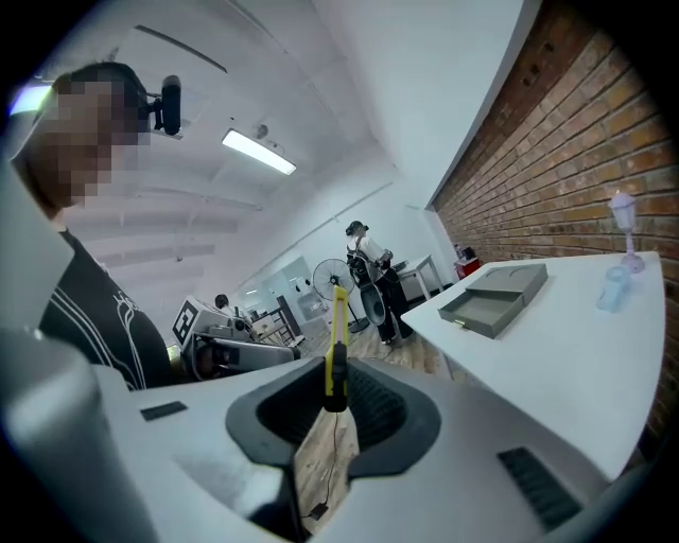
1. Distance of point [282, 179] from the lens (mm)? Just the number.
2873
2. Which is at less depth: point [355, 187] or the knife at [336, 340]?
knife at [336, 340]
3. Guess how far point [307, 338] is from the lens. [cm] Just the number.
363.2
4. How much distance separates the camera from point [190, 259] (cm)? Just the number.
355.7
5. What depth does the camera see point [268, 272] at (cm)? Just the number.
361.8
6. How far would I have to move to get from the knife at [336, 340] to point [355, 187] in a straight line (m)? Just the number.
2.926
